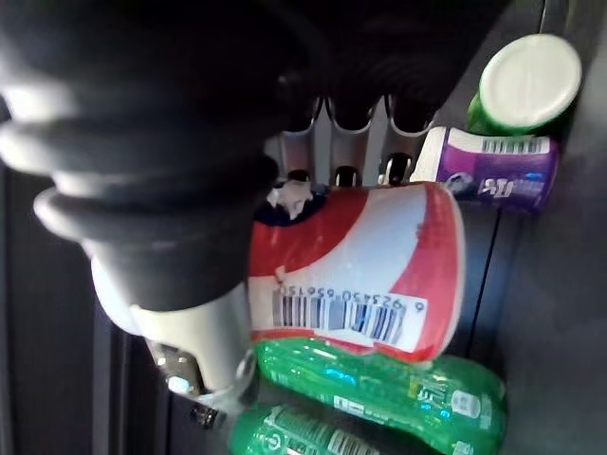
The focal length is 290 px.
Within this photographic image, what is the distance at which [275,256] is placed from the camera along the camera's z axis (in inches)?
3.77

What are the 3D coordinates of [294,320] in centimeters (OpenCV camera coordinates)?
(-0.1, 2.8, 9.6)

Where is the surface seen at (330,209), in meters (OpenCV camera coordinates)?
(0.012, -0.010, 0.098)

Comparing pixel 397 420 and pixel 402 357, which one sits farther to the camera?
pixel 397 420

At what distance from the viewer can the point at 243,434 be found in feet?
0.727

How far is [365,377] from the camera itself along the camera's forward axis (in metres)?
0.192

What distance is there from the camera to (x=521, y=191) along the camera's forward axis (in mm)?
174

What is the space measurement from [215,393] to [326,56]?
9.1cm

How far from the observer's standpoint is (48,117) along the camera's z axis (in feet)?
0.139

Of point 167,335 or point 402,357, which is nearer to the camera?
point 167,335

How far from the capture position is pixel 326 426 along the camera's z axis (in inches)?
8.86

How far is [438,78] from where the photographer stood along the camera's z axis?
0.075 metres

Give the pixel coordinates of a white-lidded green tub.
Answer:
(526, 85)

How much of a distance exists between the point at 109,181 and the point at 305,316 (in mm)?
68

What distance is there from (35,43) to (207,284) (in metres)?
0.047

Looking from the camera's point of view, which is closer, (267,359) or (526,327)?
(526,327)

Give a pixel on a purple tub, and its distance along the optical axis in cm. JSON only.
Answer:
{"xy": [493, 171], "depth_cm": 17.6}

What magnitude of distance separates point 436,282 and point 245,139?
0.070m

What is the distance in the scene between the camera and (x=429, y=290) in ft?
0.289
